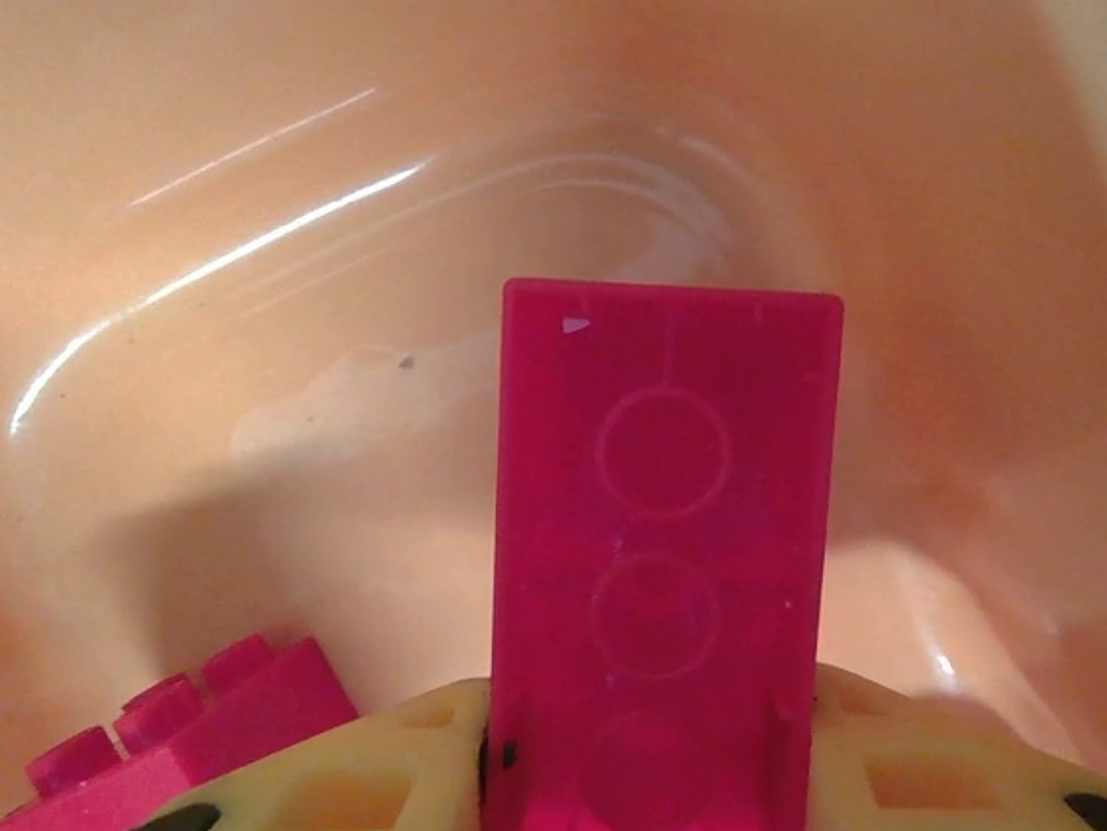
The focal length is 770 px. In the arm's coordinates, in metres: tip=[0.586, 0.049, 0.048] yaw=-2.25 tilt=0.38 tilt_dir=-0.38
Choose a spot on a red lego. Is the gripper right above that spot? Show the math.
Red lego: at (665, 598)
Where the gripper would land: (636, 712)
Offset right in the image: about 0.005 m
Offset up in the image: about 0.021 m
Image right, in the arm's axes = (cos(yaw), sin(yaw)) = (cos(-2.25), sin(-2.25)) = (-0.628, -0.778)
Image up, in the arm's axes = (-sin(yaw), cos(yaw)) = (0.778, -0.628)
Move = offset right * image right + offset up * image up = 0.005 * (-0.628, -0.778) + 0.021 * (0.778, -0.628) = (0.013, -0.017) m
New position = tip + move = (0.586, 0.049) + (0.013, -0.017) = (0.599, 0.032) m
Distance to move = sqrt(0.013^2 + (-0.017)^2) = 0.021 m
Lined up (within 0.02 m)? 0.021 >= 0.02, so no
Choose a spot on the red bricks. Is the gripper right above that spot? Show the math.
Red bricks: at (171, 755)
Where the gripper would land: (636, 712)
Offset right in the image: about -0.057 m
Offset up in the image: about -0.005 m
Image right, in the arm's axes = (cos(yaw), sin(yaw)) = (cos(-2.25), sin(-2.25)) = (-0.628, -0.778)
Image up, in the arm's axes = (-sin(yaw), cos(yaw)) = (0.778, -0.628)
Move = offset right * image right + offset up * image up = -0.057 * (-0.628, -0.778) + (-0.005) * (0.778, -0.628) = (0.032, 0.047) m
New position = tip + move = (0.586, 0.049) + (0.032, 0.047) = (0.618, 0.096) m
Distance to move = sqrt(0.032^2 + 0.047^2) = 0.057 m
Lined up (within 0.02 m)? 0.057 >= 0.02, so no
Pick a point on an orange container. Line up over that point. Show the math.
Orange container: at (288, 343)
Where the gripper would land: (636, 712)
Offset right in the image: about -0.053 m
Offset up in the image: about 0.047 m
Image right, in the arm's axes = (cos(yaw), sin(yaw)) = (cos(-2.25), sin(-2.25)) = (-0.628, -0.778)
Image up, in the arm's axes = (-sin(yaw), cos(yaw)) = (0.778, -0.628)
Move = offset right * image right + offset up * image up = -0.053 * (-0.628, -0.778) + 0.047 * (0.778, -0.628) = (0.070, 0.012) m
New position = tip + move = (0.586, 0.049) + (0.070, 0.012) = (0.656, 0.061) m
Distance to move = sqrt(0.070^2 + 0.012^2) = 0.071 m
Lined up before the move (within 0.02 m)? 0.071 >= 0.02, so no
